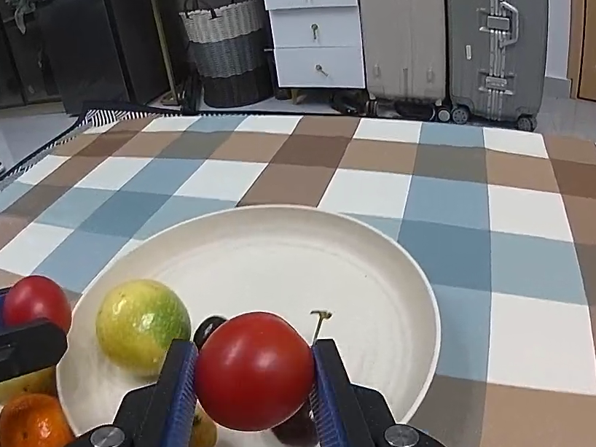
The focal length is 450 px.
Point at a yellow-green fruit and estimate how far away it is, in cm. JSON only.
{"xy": [143, 317], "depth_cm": 20.2}
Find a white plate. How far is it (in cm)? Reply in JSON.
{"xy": [285, 261], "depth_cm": 28.0}
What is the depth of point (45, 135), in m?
2.114
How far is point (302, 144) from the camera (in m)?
0.429
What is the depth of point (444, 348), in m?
0.215
